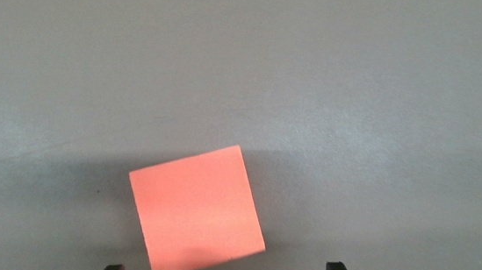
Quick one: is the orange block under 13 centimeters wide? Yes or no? Yes.
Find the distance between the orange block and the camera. Approximately 17.6 centimeters.
